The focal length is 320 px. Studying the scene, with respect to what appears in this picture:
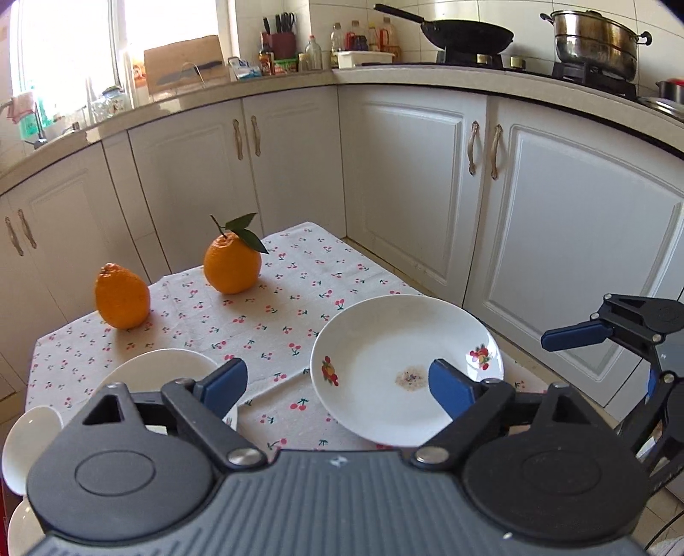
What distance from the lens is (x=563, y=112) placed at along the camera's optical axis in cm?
47.1

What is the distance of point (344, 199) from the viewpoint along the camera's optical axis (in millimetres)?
1323

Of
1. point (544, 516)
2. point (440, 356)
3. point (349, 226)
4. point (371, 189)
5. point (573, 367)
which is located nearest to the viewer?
point (544, 516)

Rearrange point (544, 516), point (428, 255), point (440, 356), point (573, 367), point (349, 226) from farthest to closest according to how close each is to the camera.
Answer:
point (349, 226), point (428, 255), point (573, 367), point (440, 356), point (544, 516)

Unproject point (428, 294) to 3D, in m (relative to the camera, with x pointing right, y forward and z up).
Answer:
(0.321, 1.118, -0.023)

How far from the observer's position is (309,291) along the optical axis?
16.74 inches

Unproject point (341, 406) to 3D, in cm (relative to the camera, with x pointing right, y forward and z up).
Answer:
(0.2, 26.7, -10.4)

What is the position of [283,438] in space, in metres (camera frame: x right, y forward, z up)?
(-0.049, 0.257, -0.133)

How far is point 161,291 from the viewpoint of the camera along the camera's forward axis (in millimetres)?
442

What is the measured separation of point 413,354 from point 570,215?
560 millimetres

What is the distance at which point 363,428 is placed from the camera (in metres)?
0.240

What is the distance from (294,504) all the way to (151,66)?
1.521 meters

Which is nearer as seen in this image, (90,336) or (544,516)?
(544,516)

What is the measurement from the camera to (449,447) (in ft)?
0.199

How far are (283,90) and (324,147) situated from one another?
11.17 inches

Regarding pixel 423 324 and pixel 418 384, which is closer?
pixel 418 384

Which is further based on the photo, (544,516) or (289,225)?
(289,225)

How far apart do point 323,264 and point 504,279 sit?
59.5 cm

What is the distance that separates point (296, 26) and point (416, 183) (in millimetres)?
996

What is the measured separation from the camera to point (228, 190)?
3.334ft

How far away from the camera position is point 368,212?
1.231 metres

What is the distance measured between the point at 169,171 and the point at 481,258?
98.7 centimetres

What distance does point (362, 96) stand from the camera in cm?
95.3
